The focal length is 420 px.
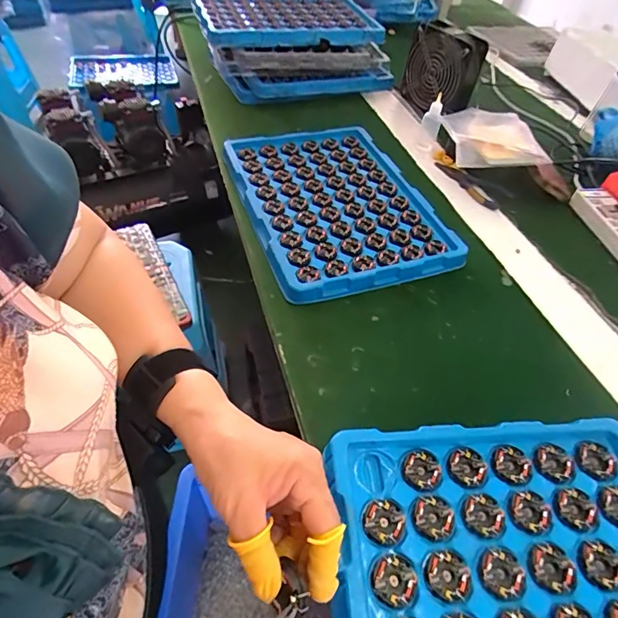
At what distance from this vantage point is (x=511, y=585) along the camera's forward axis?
30.0cm

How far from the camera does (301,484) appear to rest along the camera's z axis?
0.817ft

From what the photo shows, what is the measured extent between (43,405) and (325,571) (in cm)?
17.5

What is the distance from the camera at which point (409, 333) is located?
0.53 m

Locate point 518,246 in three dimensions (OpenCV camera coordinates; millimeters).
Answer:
(328, -98, 657)

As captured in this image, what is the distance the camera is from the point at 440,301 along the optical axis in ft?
1.84

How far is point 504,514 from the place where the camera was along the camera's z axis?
332 mm

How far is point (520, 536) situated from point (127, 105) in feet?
4.37

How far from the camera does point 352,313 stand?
539 millimetres

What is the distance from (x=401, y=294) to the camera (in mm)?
570

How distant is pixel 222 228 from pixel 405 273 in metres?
1.14

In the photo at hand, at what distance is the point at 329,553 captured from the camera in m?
0.24

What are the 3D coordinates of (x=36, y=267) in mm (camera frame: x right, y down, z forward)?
(-152, -23, 234)

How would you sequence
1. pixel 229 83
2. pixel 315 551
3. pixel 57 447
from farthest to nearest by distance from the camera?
pixel 229 83
pixel 315 551
pixel 57 447

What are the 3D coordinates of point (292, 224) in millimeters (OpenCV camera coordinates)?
(-24, -124, 617)

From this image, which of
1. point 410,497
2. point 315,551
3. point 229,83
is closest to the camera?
point 315,551

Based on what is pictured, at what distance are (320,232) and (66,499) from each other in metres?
0.48

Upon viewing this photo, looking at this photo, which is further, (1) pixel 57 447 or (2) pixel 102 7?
(2) pixel 102 7

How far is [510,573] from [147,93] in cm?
147.8

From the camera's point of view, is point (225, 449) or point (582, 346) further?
point (582, 346)

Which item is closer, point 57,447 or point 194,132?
point 57,447

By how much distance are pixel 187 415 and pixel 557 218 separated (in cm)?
71.5

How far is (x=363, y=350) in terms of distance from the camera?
499mm
